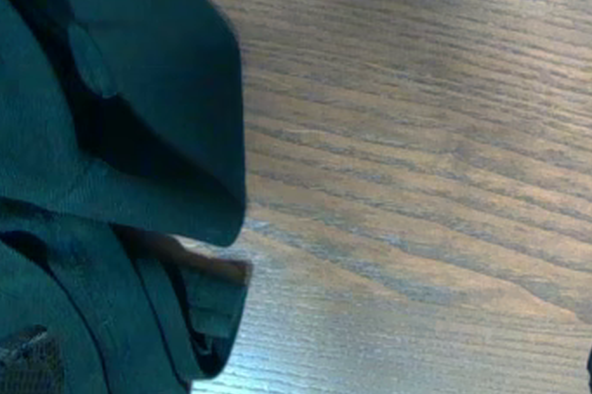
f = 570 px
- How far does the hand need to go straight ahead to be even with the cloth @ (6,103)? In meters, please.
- 0.117 m.
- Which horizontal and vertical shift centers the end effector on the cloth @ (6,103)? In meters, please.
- 0.115 m to the left, then 0.001 m up.
